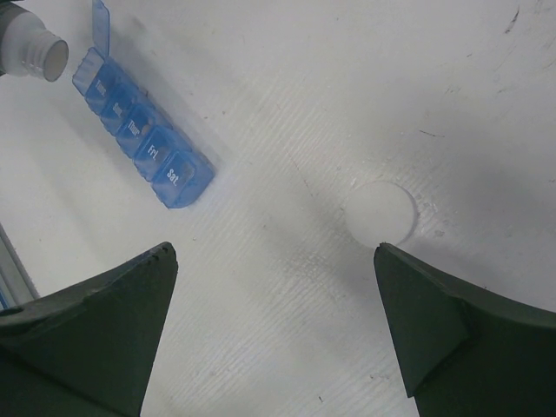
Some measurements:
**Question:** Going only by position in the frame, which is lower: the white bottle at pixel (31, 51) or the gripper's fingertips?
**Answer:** The gripper's fingertips.

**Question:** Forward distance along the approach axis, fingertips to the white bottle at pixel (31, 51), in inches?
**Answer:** 6.6 in.

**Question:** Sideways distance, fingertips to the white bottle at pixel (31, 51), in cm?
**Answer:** Left 18.3 cm.

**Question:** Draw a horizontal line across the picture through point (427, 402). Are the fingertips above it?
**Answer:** Yes.

